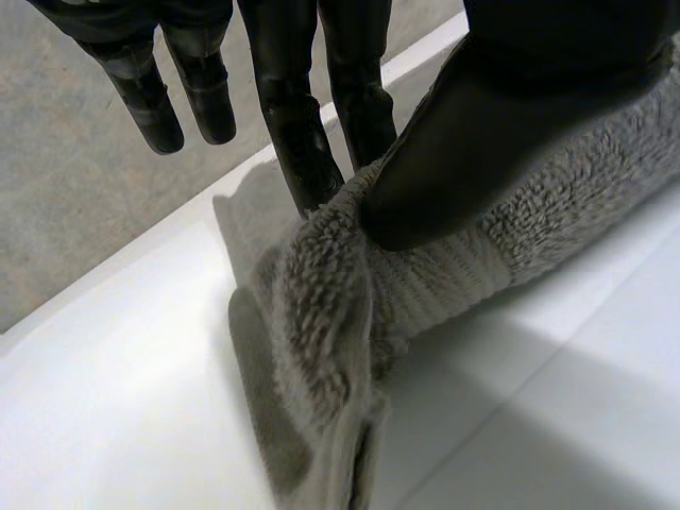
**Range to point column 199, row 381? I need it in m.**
0.205 metres, roughly.

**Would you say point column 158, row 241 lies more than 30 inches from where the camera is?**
No

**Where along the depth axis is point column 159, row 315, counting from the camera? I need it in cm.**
Roughly 28.2 centimetres.

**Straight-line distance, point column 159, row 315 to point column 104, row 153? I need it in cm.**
~34.2 centimetres

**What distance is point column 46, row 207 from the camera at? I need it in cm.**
About 50.9 centimetres.

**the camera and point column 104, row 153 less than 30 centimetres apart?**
No

